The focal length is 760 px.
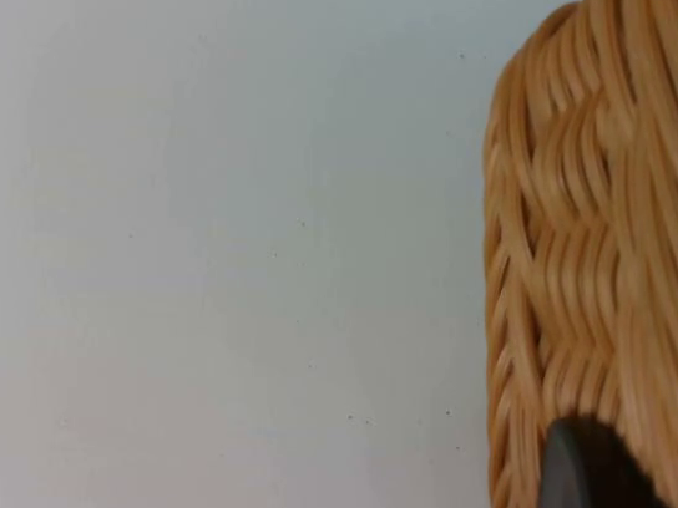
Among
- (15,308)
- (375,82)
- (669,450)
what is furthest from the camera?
(375,82)

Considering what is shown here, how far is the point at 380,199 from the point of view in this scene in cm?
25.1

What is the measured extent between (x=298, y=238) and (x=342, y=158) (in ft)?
0.101

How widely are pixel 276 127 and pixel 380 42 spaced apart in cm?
5.0

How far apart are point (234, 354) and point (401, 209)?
73 millimetres

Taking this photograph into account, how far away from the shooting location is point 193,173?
0.230 m

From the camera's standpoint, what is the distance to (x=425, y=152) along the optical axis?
25.9 cm

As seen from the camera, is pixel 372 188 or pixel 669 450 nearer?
pixel 669 450

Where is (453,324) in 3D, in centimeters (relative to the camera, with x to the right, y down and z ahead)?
(3.8, 2.4, 25.5)

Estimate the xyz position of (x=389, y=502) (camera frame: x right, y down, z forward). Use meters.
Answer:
(0.016, 0.077, 0.239)

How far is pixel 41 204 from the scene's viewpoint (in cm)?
21.3

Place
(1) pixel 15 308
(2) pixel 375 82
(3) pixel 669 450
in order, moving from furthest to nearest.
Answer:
(2) pixel 375 82, (1) pixel 15 308, (3) pixel 669 450

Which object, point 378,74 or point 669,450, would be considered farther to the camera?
point 378,74

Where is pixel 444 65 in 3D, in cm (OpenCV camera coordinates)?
(3.7, -6.6, 26.7)

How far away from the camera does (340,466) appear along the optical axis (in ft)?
0.769

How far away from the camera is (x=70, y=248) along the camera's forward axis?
215mm

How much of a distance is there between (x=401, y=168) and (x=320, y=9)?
0.059m

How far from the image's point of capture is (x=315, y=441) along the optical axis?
0.232m

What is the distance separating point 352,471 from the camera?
0.236 m

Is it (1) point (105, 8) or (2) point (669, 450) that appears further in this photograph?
(1) point (105, 8)

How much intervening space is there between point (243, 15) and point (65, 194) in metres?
0.079

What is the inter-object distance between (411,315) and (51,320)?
4.30 inches

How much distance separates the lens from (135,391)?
21.6 centimetres
